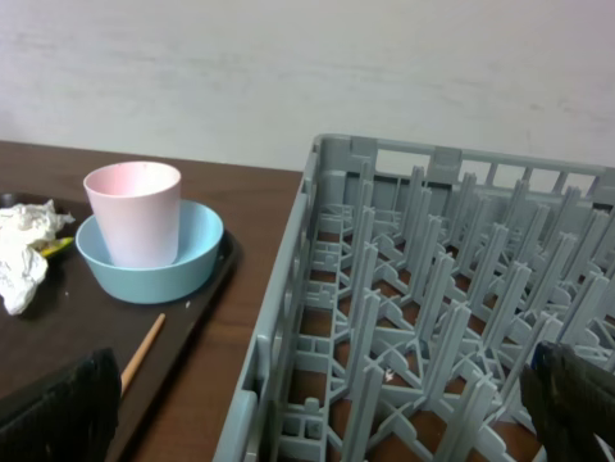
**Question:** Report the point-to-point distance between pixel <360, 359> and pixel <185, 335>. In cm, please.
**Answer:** Roughly 13.3 cm

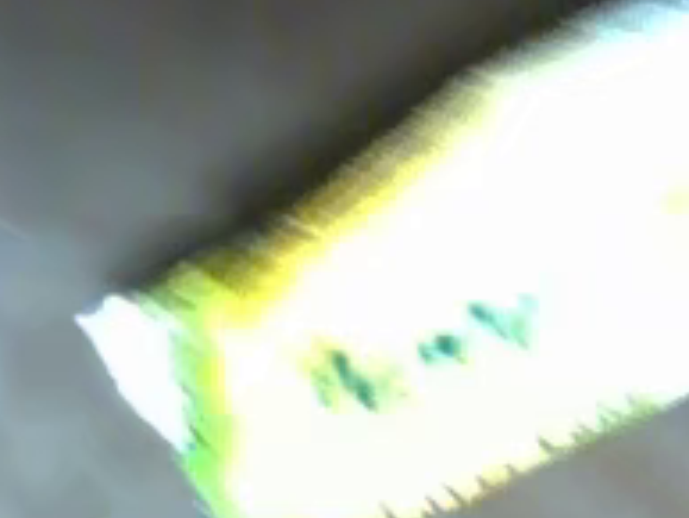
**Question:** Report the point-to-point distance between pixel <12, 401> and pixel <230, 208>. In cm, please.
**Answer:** Roughly 3.8 cm

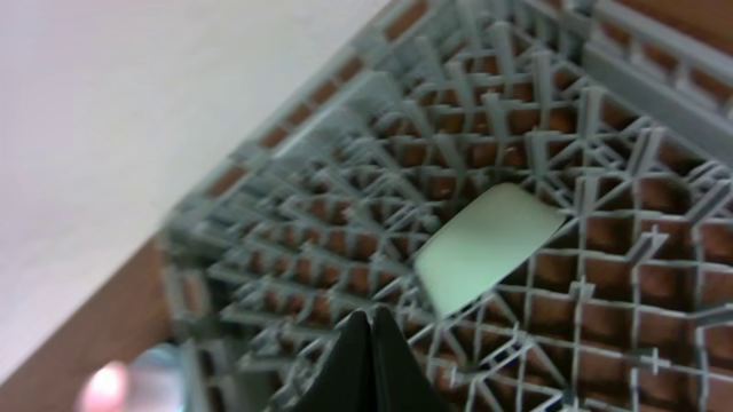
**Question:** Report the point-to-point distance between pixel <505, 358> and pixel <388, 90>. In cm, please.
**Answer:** Roughly 31.7 cm

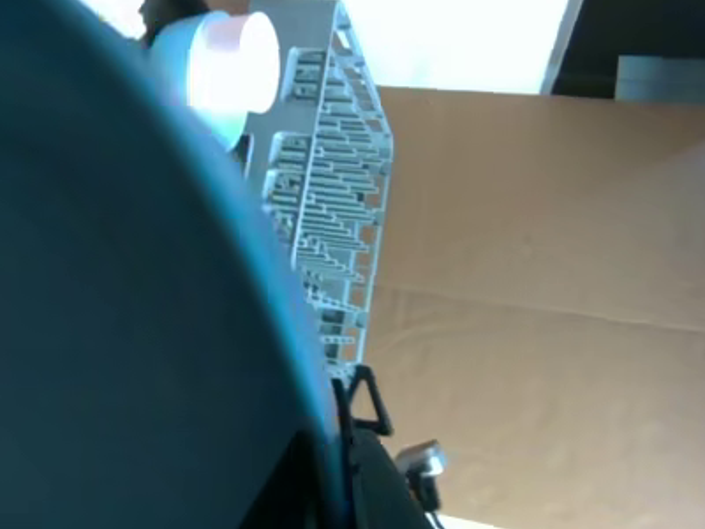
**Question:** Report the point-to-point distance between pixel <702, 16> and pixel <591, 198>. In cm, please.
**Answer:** Roughly 34.4 cm

